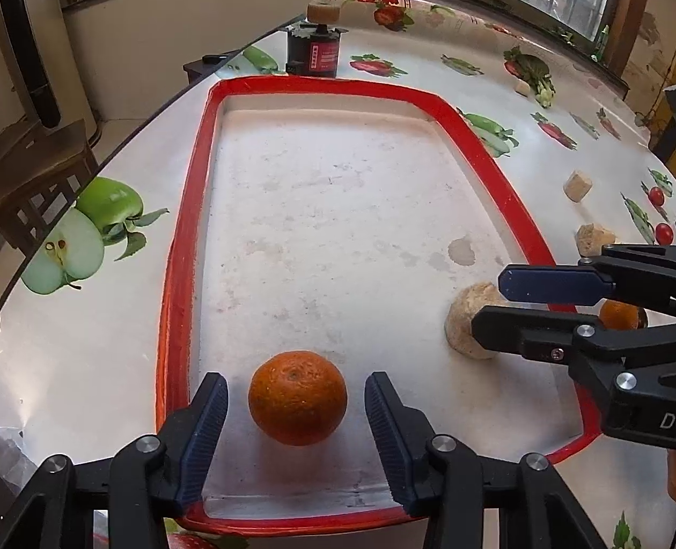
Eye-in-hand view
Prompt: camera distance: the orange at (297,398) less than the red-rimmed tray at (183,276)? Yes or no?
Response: yes

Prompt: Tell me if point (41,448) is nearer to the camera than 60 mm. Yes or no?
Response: no

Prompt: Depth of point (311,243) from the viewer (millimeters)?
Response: 182 mm, roughly.

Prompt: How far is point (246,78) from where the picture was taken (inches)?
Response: About 9.2 in from the camera.

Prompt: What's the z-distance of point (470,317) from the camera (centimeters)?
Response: Roughly 14.0 cm.

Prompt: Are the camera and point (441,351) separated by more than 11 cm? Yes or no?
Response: yes

